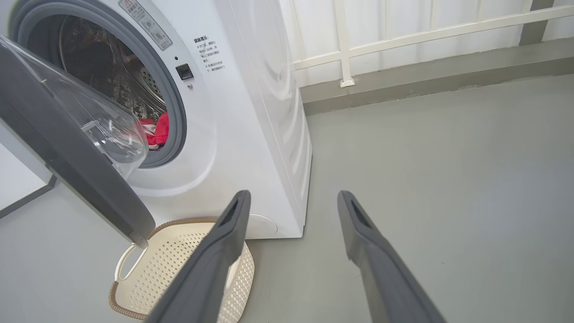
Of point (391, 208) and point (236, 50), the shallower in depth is point (236, 50).
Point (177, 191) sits 51.7 centimeters from the camera.
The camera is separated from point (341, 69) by 109.6 centimeters.
